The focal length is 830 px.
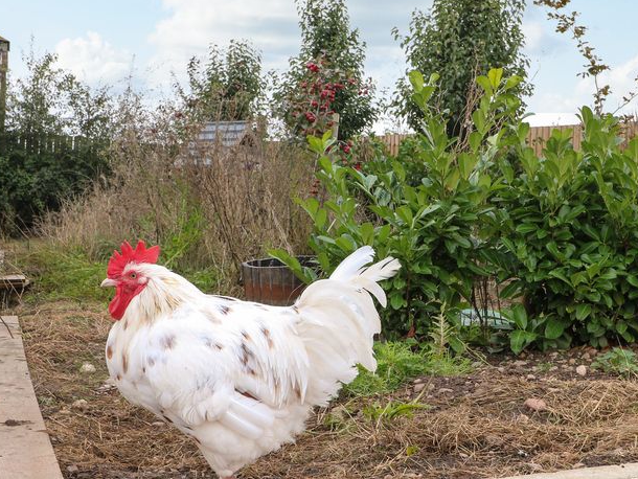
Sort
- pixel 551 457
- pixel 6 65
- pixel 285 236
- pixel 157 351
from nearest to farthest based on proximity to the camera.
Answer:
pixel 157 351 → pixel 551 457 → pixel 285 236 → pixel 6 65

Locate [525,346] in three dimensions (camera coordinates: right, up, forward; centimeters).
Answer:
(140, -72, 552)

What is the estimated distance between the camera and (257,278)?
241 inches

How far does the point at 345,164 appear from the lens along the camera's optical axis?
8.98 m

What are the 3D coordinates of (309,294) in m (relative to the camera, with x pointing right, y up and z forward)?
(-0.03, -0.19, 2.95)

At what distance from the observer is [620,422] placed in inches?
149

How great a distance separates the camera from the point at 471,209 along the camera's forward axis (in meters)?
5.19

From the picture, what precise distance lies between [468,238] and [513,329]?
0.77 m

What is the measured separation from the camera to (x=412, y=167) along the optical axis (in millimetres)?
6656

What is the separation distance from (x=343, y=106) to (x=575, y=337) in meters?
12.0

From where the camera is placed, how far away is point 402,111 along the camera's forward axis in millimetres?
16979

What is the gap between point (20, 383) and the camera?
4302mm

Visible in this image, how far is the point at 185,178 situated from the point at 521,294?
5.01 meters

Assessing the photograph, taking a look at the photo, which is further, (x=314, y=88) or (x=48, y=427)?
(x=314, y=88)

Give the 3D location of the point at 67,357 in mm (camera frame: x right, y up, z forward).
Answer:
(-1654, -777, 5618)

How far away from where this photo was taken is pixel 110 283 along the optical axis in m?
2.92

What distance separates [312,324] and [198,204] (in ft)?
21.7

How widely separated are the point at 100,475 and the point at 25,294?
18.8 feet

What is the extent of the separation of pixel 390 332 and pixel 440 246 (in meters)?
0.65

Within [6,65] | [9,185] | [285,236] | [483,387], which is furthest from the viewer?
[6,65]

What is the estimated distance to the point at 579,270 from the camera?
5.29 meters

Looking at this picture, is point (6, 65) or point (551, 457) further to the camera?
point (6, 65)
